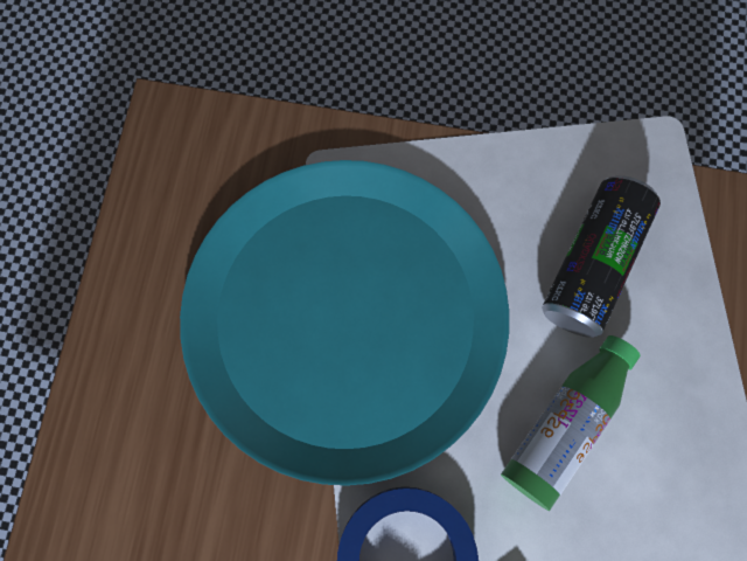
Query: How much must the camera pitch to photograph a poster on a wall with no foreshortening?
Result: 77 degrees
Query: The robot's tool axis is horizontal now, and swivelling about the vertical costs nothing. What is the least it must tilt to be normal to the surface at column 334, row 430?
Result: 90 degrees
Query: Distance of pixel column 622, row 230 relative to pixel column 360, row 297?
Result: 0.23 m
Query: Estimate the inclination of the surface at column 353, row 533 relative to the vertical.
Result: 90 degrees
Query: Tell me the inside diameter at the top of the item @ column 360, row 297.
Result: 0.28 m
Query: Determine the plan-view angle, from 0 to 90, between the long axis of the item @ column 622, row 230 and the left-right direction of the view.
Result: 62 degrees
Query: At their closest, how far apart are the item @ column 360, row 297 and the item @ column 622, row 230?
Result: 0.03 m
